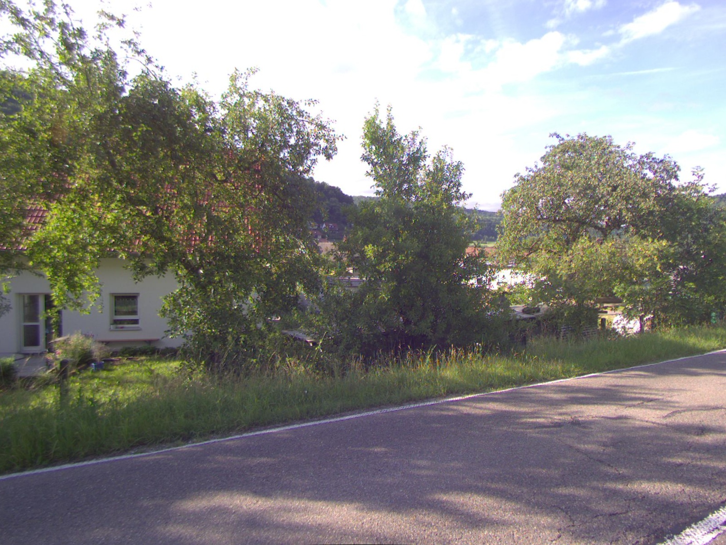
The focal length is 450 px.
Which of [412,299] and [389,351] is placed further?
[389,351]

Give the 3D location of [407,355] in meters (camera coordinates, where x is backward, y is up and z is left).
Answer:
(-9.09, -1.63, -0.91)

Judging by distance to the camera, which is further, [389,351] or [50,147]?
[389,351]

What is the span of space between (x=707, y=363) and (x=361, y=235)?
6581 mm

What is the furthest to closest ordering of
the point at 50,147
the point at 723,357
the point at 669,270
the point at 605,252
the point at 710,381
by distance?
the point at 669,270 → the point at 605,252 → the point at 723,357 → the point at 50,147 → the point at 710,381

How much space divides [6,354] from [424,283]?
42.7 ft

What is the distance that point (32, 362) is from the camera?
15227 millimetres

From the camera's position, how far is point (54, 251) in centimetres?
1013

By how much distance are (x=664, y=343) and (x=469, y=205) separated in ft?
17.3

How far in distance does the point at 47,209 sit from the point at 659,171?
18465 millimetres

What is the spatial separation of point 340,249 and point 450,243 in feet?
7.26

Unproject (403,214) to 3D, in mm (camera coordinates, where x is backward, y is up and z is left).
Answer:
(-8719, 1083, -789)

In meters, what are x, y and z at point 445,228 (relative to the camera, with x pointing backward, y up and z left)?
(-8.58, 0.81, -1.59)

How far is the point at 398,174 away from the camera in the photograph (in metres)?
9.30

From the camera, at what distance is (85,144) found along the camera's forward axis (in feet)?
27.4

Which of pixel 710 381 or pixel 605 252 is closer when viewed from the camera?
pixel 710 381

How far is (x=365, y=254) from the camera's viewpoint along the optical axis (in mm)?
7549

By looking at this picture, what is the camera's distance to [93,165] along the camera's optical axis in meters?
9.25

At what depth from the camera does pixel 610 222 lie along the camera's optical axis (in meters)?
15.4

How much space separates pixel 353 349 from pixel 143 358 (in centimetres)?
960

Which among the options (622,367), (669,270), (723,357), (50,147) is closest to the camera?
(622,367)

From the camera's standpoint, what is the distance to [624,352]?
27.9ft

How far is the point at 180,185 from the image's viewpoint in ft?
32.5
